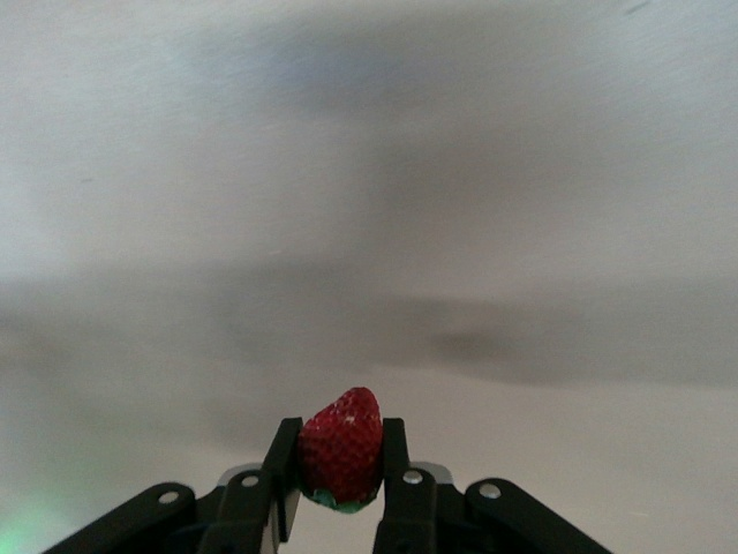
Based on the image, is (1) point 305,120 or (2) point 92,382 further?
(2) point 92,382

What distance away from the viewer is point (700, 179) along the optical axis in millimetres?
143

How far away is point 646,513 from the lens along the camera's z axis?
21.4cm

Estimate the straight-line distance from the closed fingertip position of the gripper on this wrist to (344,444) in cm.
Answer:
3.2

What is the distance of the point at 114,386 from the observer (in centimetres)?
29.8

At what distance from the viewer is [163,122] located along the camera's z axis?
19.3 cm

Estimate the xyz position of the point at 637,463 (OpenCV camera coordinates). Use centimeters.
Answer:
(12.1, 8.4, 20.2)

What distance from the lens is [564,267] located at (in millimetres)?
170

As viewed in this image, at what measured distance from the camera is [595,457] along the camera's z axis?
207 millimetres

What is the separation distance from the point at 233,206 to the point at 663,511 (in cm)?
24.8

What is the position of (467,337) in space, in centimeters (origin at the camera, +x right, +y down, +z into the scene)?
(4.2, 2.6, 19.8)

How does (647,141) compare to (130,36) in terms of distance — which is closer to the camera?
(647,141)

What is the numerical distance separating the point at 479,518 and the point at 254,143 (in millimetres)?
157

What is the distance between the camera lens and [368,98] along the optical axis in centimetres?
16.2

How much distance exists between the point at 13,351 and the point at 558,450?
1.190 ft

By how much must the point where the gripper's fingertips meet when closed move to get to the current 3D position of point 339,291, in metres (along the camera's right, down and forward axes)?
(-0.004, -0.054, 0.043)

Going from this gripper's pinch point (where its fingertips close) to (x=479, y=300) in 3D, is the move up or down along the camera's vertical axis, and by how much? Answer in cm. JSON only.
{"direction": "up", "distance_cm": 5.1}

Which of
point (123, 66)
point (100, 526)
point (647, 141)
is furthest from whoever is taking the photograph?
point (123, 66)

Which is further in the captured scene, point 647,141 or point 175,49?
point 175,49

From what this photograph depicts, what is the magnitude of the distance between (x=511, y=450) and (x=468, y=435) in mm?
22

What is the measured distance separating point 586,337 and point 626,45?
0.348 ft

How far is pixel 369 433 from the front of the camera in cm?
13.6

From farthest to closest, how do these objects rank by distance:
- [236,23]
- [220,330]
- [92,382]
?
[92,382] > [220,330] > [236,23]

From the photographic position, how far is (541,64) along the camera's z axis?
0.462 feet

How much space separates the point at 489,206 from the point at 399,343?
0.079 m

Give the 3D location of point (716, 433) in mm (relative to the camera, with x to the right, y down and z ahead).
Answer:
(142, 64, 182)

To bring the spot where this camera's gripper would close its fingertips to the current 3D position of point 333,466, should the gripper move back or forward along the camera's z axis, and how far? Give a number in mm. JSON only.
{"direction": "back", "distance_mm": 31}
